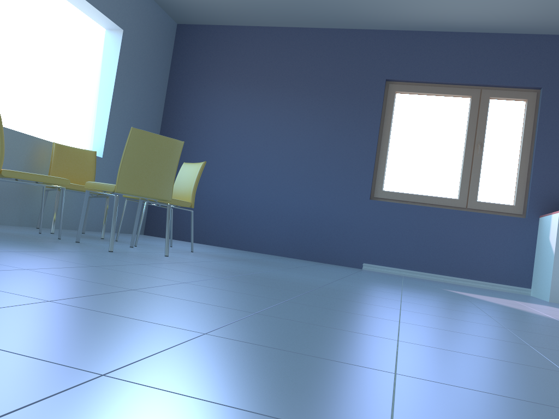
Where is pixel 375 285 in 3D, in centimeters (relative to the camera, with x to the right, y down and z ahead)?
(60, 47, 304)

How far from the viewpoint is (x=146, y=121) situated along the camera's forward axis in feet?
17.4

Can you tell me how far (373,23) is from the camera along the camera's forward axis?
195 inches

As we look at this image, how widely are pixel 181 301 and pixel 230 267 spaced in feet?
4.64

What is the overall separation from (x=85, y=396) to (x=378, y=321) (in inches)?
43.1

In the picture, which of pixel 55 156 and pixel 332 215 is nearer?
pixel 55 156

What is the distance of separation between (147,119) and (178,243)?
1.48 meters

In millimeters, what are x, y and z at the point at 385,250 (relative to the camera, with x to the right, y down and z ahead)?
(1061, 414, 4860)

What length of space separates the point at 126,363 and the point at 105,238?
3345 mm

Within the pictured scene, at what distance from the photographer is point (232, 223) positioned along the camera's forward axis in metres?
5.29

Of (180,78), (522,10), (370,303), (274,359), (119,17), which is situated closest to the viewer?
(274,359)

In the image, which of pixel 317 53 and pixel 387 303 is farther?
pixel 317 53

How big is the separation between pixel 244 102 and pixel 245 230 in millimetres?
1419

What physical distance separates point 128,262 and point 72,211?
7.93 ft

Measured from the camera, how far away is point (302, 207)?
5111 mm

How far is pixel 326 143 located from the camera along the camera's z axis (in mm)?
5106

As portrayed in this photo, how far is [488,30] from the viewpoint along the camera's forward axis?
15.6ft

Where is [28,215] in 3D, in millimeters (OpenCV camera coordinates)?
(-1989, 50, 3839)

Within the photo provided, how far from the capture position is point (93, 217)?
4.63 metres

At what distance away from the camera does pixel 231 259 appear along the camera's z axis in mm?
3435

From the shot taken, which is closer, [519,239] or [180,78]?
[519,239]

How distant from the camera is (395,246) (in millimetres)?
4837

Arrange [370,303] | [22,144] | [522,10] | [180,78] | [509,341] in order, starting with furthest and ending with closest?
1. [180,78]
2. [522,10]
3. [22,144]
4. [370,303]
5. [509,341]
